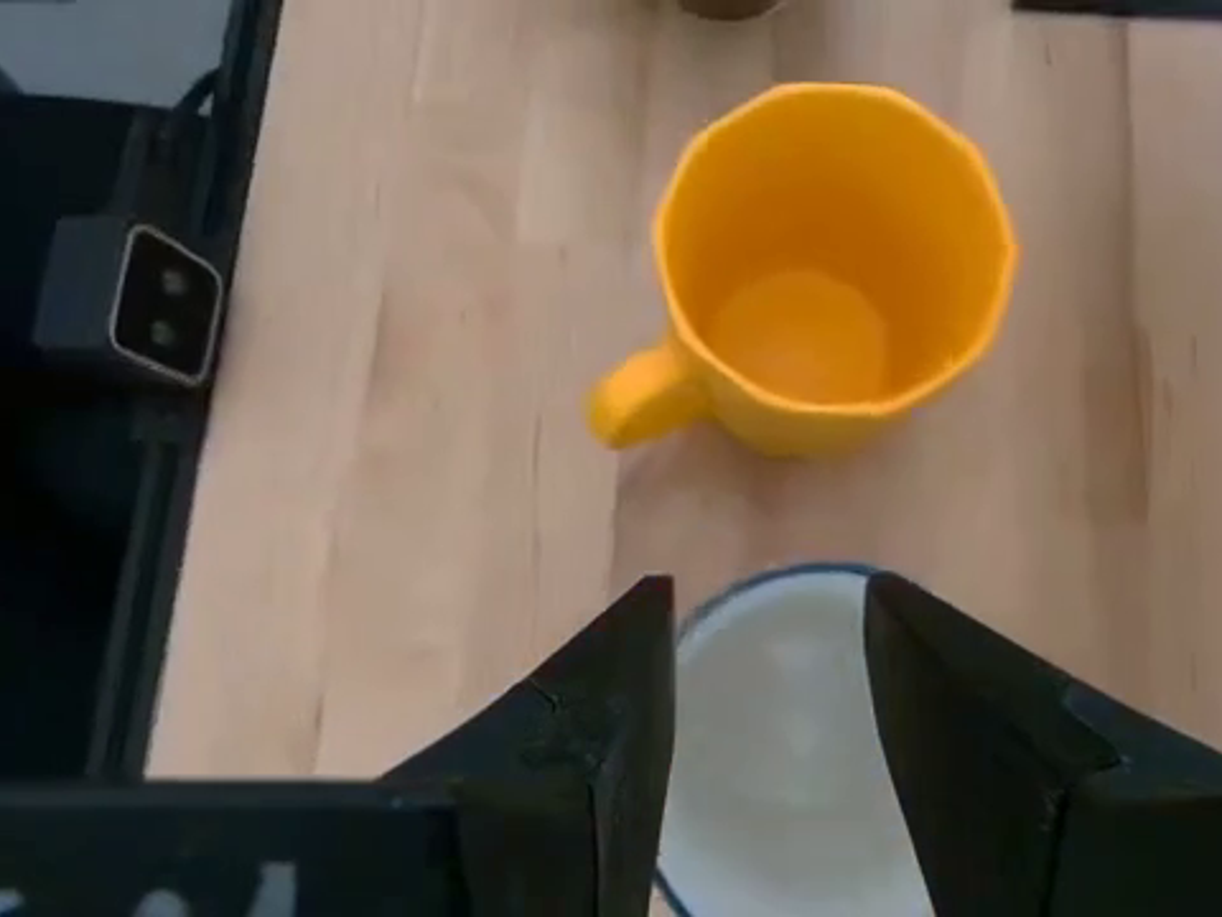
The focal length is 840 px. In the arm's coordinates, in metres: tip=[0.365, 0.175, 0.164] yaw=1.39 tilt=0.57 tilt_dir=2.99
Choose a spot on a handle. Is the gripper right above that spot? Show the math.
Handle: at (647, 398)
Going straight down, the gripper lands at: (759, 616)
Gap right in the image: about -0.027 m
Gap up in the image: about 0.056 m
Image right, in the arm's axes = (cos(yaw), sin(yaw)) = (cos(1.39), sin(1.39)) = (0.180, 0.984)
Image up, in the arm's axes = (-sin(yaw), cos(yaw)) = (-0.984, 0.180)
Move = gap right * image right + gap up * image up = -0.027 * (0.180, 0.984) + 0.056 * (-0.984, 0.180) = (-0.060, -0.016) m
Goal = tip + move = (0.365, 0.175) + (-0.060, -0.016) = (0.305, 0.159) m
Length of the move = sqrt((-0.060)^2 + (-0.016)^2) = 0.062 m
Lined up (within 0.02 m)? 0.062 >= 0.02, so no
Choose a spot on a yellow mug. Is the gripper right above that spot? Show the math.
Yellow mug: at (836, 250)
Going straight down, the gripper lands at: (759, 616)
Gap right in the image: about 0.032 m
Gap up in the image: about 0.126 m
Image right, in the arm's axes = (cos(yaw), sin(yaw)) = (cos(1.39), sin(1.39)) = (0.180, 0.984)
Image up, in the arm's axes = (-sin(yaw), cos(yaw)) = (-0.984, 0.180)
Move = gap right * image right + gap up * image up = 0.032 * (0.180, 0.984) + 0.126 * (-0.984, 0.180) = (-0.118, 0.054) m
Goal = tip + move = (0.365, 0.175) + (-0.118, 0.054) = (0.247, 0.229) m
Length of the move = sqrt((-0.118)^2 + 0.054^2) = 0.130 m
Lined up (within 0.02 m)? 0.130 >= 0.02, so no
